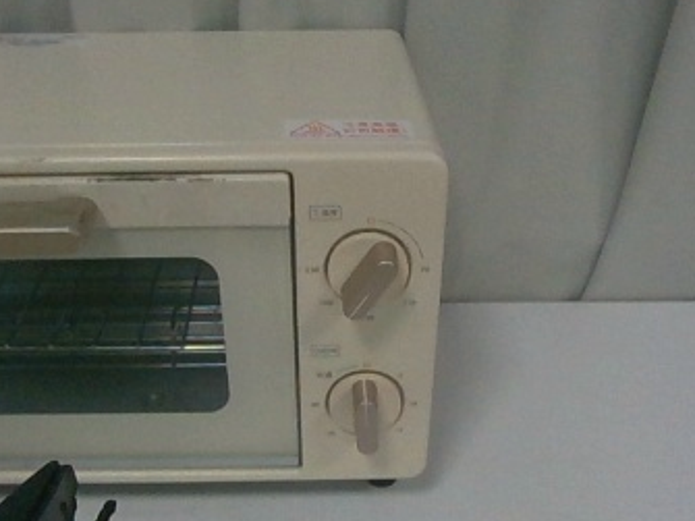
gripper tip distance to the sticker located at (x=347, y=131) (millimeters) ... 263
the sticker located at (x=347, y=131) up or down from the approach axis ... down
